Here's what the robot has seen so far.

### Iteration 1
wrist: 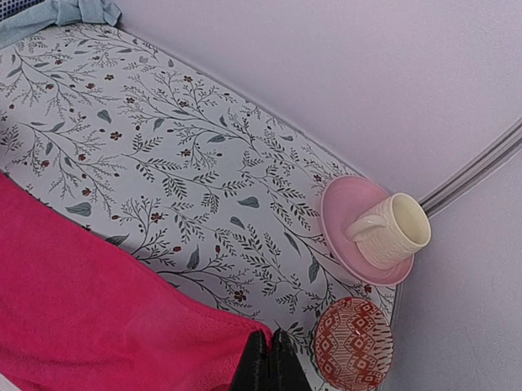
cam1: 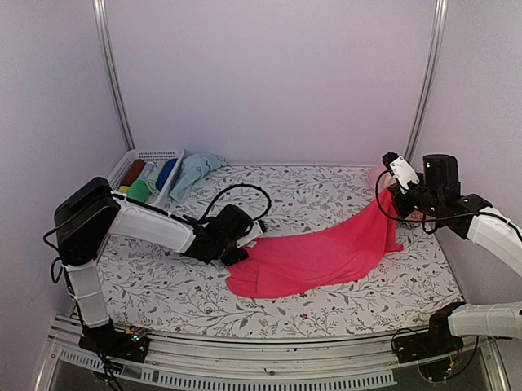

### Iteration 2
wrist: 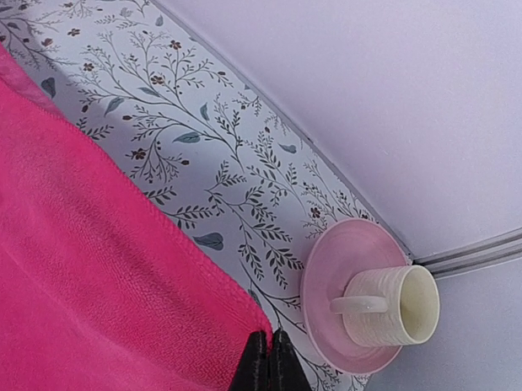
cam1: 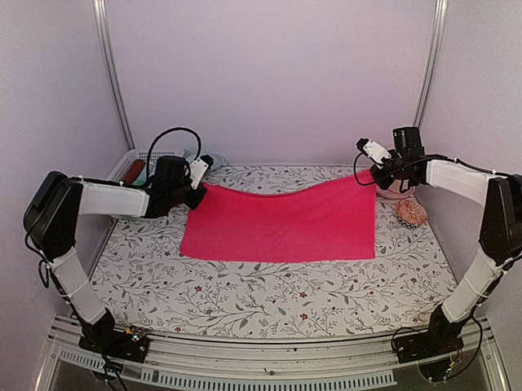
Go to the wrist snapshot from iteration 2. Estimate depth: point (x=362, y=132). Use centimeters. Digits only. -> 36.3
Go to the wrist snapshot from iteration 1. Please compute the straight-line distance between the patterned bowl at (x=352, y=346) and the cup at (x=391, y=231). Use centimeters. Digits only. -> 16.4
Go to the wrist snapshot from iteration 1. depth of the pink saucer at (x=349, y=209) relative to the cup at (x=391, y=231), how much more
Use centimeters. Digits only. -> 9.2
